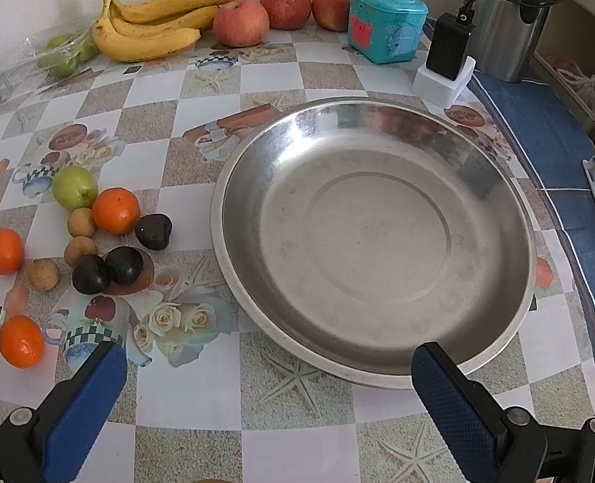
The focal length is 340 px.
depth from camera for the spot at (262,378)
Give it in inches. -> 7.4
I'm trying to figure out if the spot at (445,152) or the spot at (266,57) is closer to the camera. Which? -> spot at (445,152)
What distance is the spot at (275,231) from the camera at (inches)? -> 9.4
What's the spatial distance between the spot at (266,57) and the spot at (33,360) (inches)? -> 15.3
